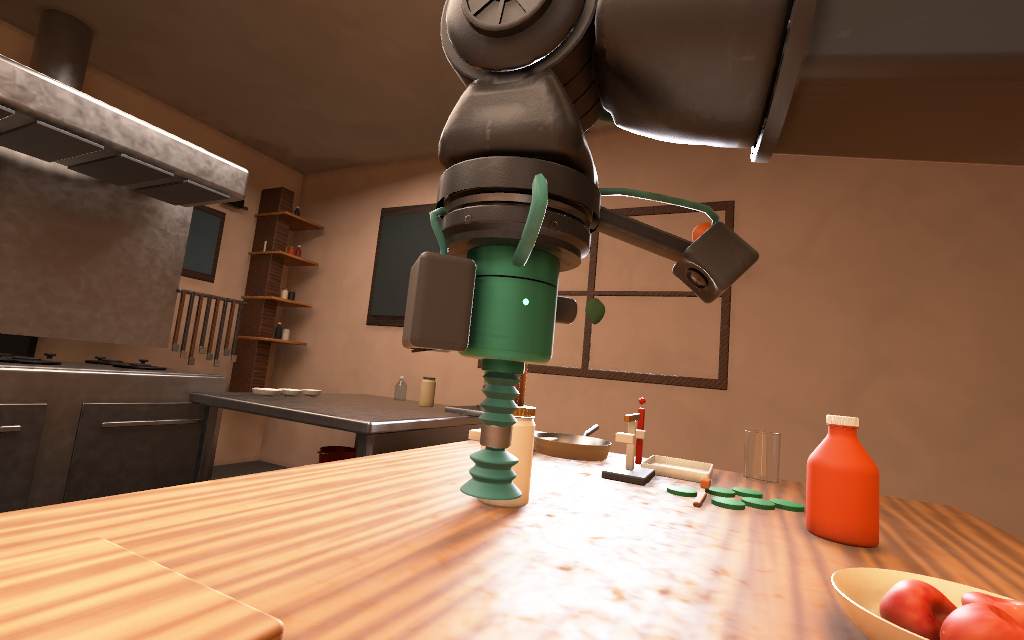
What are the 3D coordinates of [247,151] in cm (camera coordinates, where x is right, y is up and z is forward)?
(-269.1, 171.4, 478.3)

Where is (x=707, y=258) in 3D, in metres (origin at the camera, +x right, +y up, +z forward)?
(0.082, 0.026, 0.198)

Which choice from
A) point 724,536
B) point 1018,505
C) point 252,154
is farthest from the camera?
point 252,154

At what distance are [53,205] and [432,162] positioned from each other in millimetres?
2806

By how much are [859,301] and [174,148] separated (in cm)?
434.7

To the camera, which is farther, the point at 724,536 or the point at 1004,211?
the point at 1004,211

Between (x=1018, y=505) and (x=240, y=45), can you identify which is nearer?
(x=1018, y=505)

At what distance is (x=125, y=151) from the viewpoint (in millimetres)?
2678

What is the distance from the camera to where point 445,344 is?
17.3cm

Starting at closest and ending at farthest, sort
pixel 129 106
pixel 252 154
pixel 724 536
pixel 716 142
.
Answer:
1. pixel 716 142
2. pixel 724 536
3. pixel 129 106
4. pixel 252 154

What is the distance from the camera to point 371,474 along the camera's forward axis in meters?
1.004

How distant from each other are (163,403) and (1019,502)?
15.830 feet

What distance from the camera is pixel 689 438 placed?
10.597 ft

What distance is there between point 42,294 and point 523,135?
4.209 metres

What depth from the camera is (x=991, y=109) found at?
0.146 metres

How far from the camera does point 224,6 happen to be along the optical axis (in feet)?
9.405

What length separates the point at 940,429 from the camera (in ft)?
8.770

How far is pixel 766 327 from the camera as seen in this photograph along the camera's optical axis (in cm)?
312.8

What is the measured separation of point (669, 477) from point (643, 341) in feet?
7.380

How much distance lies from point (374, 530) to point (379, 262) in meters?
4.213

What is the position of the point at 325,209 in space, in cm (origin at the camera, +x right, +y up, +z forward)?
(-204.2, 121.0, 514.6)

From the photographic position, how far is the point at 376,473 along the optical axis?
101.7 cm
